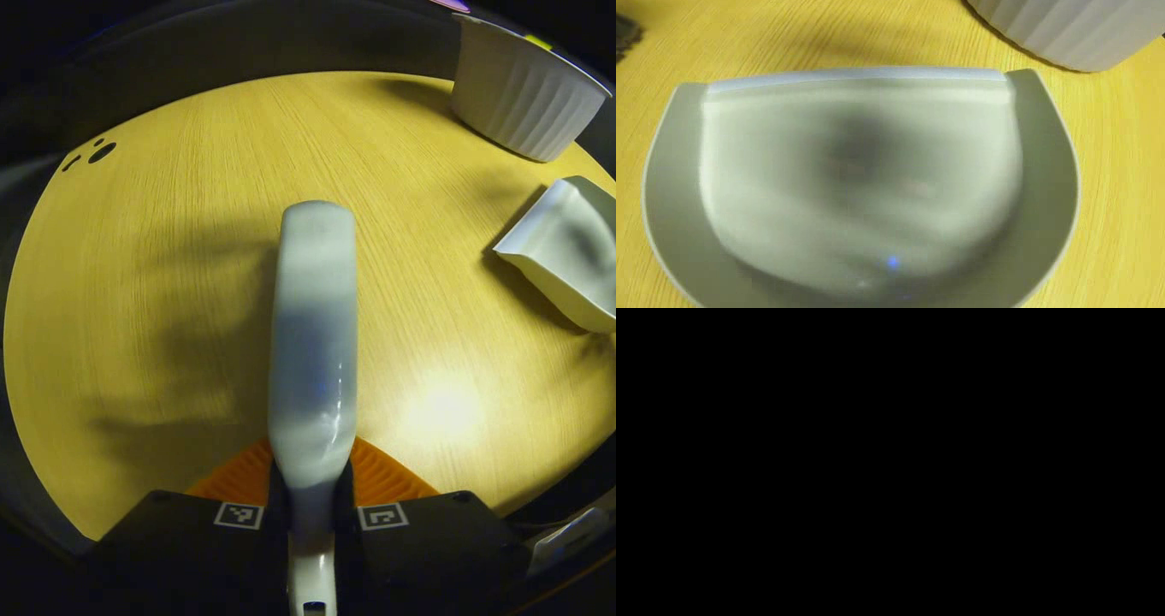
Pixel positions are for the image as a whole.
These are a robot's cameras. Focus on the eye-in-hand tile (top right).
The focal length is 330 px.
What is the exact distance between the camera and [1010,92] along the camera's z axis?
0.17 m

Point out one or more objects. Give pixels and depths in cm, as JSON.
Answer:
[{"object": "dustpan", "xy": [865, 185], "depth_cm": 16.2}]

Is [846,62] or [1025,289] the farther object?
[846,62]

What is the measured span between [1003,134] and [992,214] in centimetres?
5.0

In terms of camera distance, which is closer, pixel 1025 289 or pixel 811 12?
pixel 1025 289

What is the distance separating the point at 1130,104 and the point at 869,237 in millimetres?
259

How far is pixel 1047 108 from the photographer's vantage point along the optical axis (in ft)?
0.50

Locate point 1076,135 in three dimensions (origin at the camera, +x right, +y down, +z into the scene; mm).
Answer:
(139, -18, 209)

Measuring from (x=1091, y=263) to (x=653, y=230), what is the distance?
25.9 centimetres

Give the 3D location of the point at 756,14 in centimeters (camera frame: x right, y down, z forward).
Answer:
(-10.4, -13.0, 21.7)

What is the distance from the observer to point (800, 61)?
0.20 meters

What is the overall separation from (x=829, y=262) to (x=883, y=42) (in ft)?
0.56

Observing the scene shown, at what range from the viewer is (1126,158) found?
0.21m

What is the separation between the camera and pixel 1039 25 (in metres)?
0.19

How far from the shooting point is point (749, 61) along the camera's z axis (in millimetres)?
202

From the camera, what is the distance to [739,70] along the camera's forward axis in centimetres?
19.9

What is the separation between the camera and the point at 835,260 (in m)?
0.15

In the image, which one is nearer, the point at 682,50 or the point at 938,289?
the point at 938,289
